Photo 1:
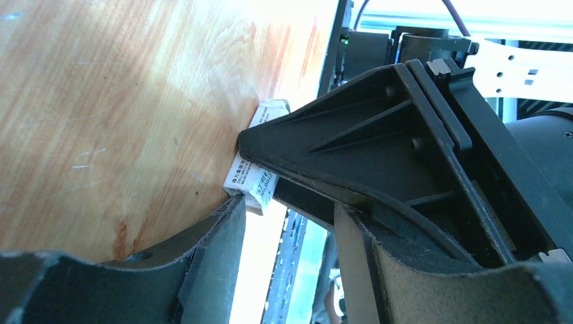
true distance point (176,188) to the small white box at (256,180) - 4 cm
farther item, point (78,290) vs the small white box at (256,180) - the small white box at (256,180)
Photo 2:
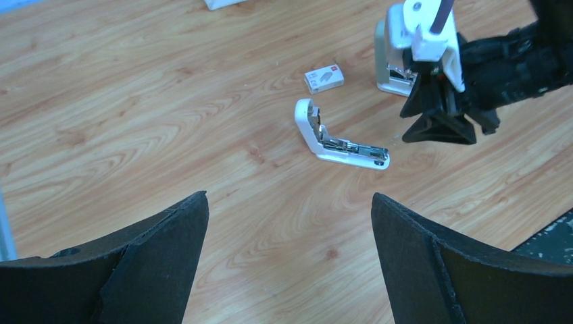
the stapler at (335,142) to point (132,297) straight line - 33 cm
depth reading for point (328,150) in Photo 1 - 12 cm
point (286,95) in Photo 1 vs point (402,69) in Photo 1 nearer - point (402,69) in Photo 1
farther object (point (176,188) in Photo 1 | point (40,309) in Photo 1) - point (176,188) in Photo 1
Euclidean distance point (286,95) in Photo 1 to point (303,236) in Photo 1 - 21 cm
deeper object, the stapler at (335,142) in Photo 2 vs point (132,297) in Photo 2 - the stapler at (335,142) in Photo 2
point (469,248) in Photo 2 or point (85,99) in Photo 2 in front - point (469,248) in Photo 2
